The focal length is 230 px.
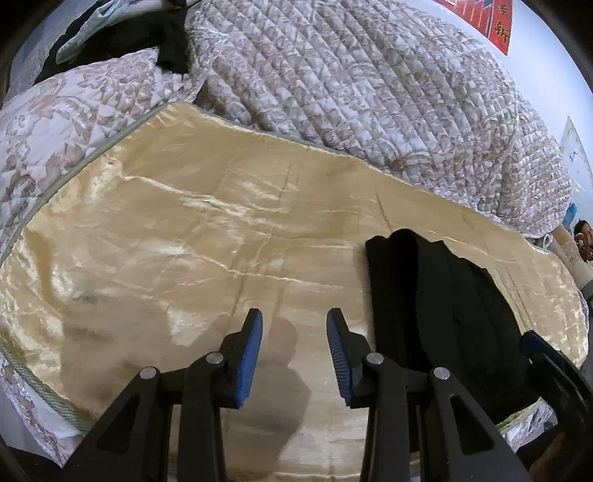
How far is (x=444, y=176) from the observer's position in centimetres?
46.1

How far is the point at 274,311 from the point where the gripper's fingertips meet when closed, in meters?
0.032

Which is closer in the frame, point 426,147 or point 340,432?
point 340,432

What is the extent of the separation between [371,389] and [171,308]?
0.425ft

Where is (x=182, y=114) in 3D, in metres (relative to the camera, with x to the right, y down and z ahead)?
(-0.197, -0.250, 0.317)

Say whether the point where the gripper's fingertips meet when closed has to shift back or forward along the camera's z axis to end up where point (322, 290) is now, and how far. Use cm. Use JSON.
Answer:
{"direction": "forward", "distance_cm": 5.4}

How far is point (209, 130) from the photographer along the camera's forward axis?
1.080ft

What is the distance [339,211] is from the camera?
27.7 cm

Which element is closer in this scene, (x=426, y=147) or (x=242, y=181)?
(x=242, y=181)

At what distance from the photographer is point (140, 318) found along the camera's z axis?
0.398 ft

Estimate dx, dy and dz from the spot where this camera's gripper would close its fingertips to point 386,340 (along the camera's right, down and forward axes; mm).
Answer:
(69, 30, 21)

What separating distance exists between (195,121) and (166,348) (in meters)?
0.376

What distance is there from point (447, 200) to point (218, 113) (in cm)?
54.0

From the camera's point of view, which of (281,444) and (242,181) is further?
(242,181)

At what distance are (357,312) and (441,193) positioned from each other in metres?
0.499

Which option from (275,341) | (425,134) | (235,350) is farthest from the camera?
(425,134)

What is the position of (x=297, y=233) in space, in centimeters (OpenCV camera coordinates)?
(0.5, -2.1, 23.3)

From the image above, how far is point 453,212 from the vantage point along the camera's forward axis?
39.0cm

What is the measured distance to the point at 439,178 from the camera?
466 mm

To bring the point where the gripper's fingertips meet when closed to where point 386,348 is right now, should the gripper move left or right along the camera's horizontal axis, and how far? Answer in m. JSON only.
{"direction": "right", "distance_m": 0.069}

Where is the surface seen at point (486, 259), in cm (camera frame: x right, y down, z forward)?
(34.5, 1.0, 29.9)

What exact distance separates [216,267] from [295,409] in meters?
0.120

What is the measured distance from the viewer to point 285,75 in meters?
0.356

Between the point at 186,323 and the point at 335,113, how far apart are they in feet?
1.478

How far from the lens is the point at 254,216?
236 millimetres

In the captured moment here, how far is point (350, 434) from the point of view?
0.103 m

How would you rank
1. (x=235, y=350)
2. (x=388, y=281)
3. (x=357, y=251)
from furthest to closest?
(x=357, y=251) > (x=388, y=281) > (x=235, y=350)
